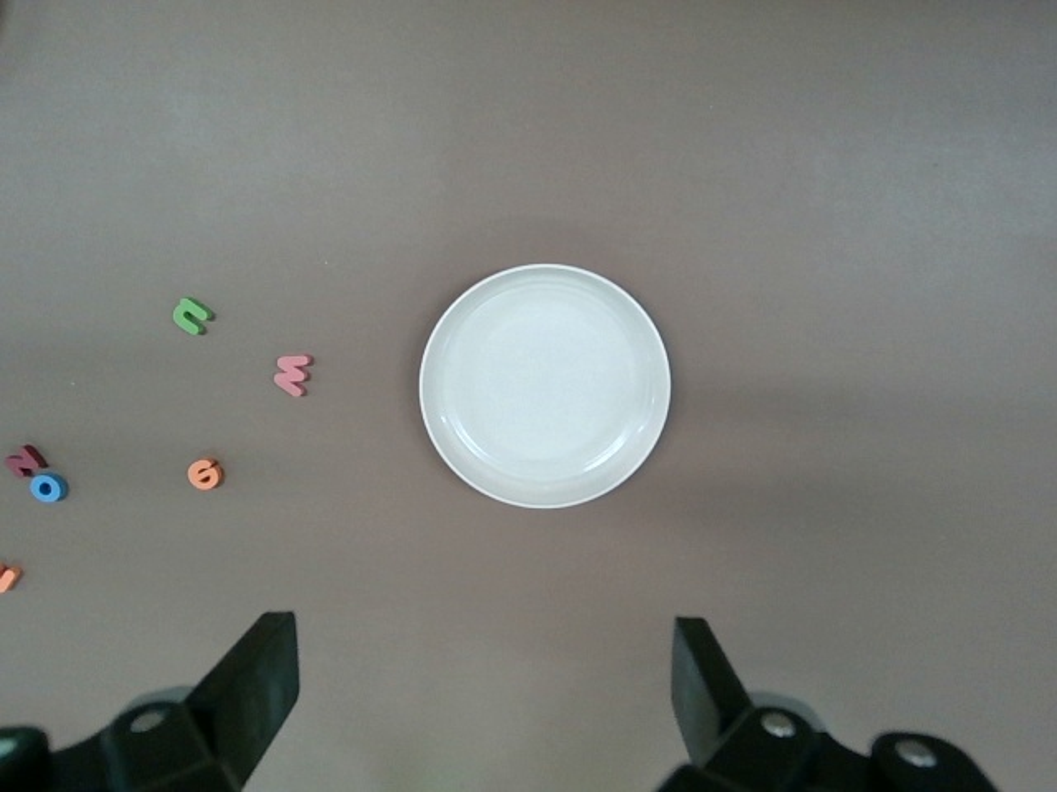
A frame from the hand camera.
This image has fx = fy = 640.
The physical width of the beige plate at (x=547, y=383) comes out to 20.0 centimetres.
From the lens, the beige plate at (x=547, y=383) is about 52.3 centimetres away.
